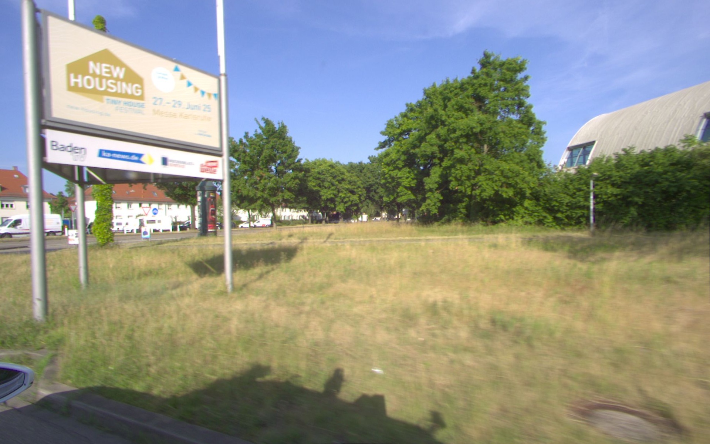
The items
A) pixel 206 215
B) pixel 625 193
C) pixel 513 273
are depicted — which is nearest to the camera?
pixel 513 273

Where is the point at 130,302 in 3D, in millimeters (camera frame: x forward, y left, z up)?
(6459, 3998, -1267)

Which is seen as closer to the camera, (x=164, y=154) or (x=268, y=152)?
(x=164, y=154)

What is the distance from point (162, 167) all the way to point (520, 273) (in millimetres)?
8399

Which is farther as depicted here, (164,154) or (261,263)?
(261,263)

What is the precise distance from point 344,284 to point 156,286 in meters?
4.28

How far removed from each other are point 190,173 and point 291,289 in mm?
3111

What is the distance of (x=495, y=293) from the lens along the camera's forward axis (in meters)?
7.50

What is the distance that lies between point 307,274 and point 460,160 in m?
19.5

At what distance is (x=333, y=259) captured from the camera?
12819mm

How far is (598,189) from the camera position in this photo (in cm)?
2210

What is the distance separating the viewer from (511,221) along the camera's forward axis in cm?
2718

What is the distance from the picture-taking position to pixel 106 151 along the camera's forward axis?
5824 mm

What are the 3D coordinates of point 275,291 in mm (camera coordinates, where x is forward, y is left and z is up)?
(7771, 1715, -1296)

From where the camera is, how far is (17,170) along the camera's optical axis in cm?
6829

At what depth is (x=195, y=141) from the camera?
7178 mm

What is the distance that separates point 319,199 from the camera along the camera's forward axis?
4638 centimetres

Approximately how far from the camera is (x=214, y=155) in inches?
307

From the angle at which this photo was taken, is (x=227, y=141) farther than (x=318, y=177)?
No

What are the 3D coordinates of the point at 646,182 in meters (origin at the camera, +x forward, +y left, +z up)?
(20.64, -16.58, 2.52)

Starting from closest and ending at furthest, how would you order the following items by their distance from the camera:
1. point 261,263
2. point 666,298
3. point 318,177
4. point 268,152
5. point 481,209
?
point 666,298 → point 261,263 → point 481,209 → point 268,152 → point 318,177

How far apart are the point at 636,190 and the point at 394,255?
53.5ft

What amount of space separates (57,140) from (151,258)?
25.7ft
